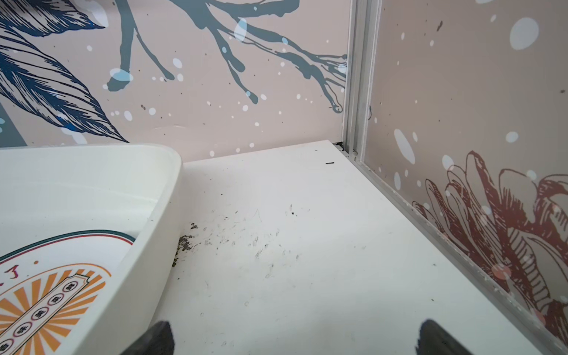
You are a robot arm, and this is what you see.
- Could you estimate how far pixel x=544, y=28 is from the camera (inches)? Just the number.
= 7.7
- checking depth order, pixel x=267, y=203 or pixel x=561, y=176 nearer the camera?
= pixel x=561, y=176
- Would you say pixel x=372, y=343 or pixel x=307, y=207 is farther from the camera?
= pixel x=307, y=207
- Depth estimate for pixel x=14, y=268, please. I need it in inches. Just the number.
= 9.9
